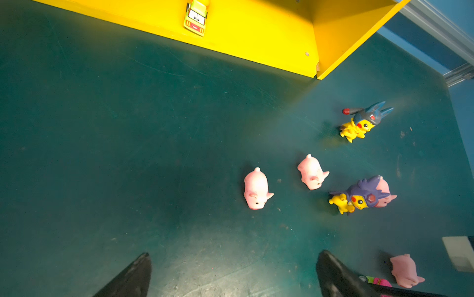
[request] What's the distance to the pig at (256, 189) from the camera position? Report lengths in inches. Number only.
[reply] 8.1
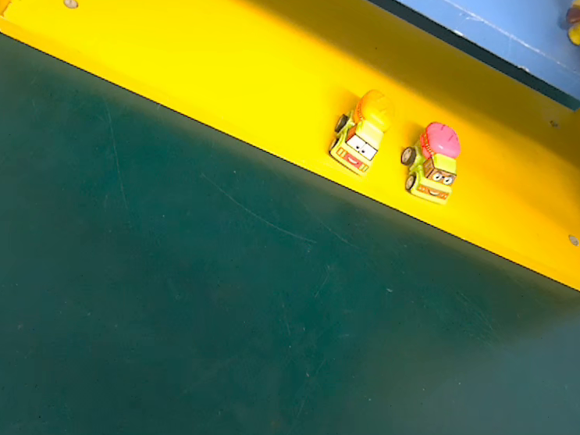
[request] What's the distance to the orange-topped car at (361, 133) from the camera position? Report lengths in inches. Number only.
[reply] 13.7
